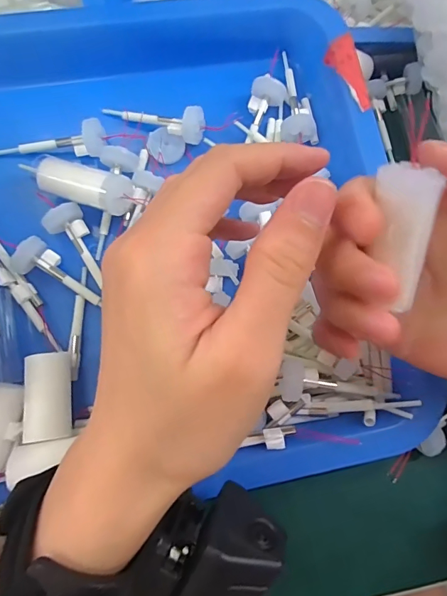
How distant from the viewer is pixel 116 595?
0.136 meters

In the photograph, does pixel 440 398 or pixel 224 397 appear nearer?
pixel 224 397

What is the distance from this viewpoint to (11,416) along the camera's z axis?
21.0 centimetres

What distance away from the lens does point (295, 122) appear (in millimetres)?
239

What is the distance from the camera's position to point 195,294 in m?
0.120

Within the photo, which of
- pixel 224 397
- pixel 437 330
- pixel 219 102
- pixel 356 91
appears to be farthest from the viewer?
pixel 219 102

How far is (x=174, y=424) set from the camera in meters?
0.119

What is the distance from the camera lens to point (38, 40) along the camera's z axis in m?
0.247

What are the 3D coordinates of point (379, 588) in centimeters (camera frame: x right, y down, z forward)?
(7.4, 13.7, 20.1)

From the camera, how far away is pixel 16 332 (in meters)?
0.224

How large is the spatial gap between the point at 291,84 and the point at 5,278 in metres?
0.201

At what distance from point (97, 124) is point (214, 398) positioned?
0.605 ft

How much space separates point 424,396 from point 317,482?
6.9 cm

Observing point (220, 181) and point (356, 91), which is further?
point (356, 91)

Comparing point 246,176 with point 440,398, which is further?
point 440,398

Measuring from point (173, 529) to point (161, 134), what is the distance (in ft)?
0.650

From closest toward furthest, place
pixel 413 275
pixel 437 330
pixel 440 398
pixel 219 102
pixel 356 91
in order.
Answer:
pixel 413 275 → pixel 437 330 → pixel 440 398 → pixel 356 91 → pixel 219 102

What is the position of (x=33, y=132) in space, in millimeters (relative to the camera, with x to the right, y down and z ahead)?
(-124, -108, 271)

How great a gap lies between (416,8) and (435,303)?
205 mm

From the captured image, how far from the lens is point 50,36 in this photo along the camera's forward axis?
0.812 ft

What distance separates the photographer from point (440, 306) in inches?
6.27

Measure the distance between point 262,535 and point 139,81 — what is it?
27.3cm

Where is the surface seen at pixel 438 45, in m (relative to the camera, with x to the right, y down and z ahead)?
(0.131, -0.153, 0.239)
